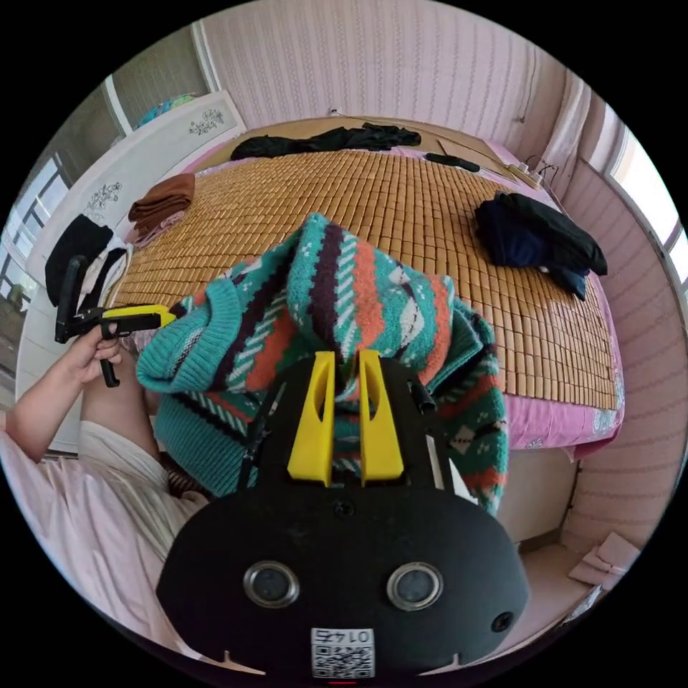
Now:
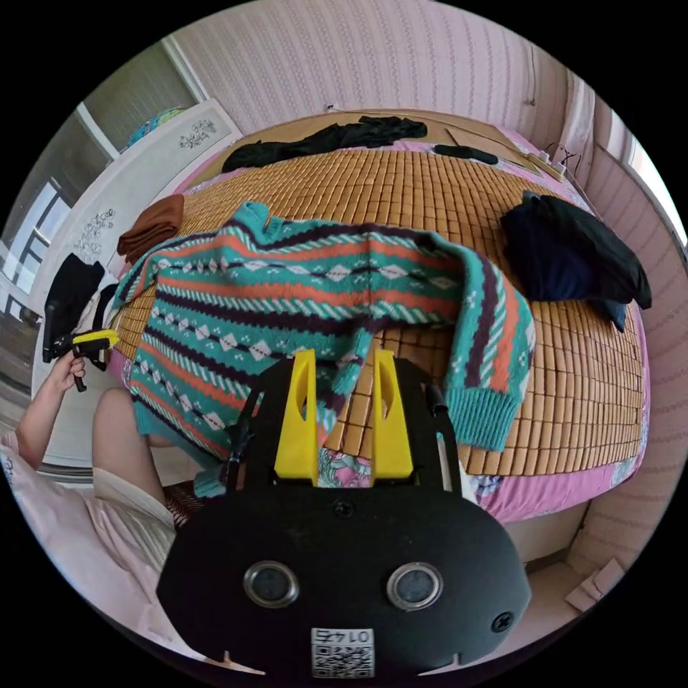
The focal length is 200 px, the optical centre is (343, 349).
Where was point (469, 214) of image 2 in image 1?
[449, 206]
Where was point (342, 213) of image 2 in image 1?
[349, 198]
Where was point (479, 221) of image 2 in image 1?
[457, 212]
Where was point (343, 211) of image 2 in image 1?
[350, 197]
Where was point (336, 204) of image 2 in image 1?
[343, 191]
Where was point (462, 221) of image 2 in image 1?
[444, 210]
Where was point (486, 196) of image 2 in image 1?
[465, 194]
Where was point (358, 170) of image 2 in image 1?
[361, 168]
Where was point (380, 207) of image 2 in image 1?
[380, 196]
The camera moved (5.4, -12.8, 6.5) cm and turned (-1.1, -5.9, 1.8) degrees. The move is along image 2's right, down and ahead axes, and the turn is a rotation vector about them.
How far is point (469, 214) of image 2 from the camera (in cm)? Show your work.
Match in image 1: (449, 206)
Lens distortion: too large to triangulate
Estimated depth ≈ 35.3 cm
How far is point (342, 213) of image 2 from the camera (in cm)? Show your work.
Match in image 1: (349, 198)
Lens distortion: too large to triangulate
Estimated depth ≈ 40.4 cm
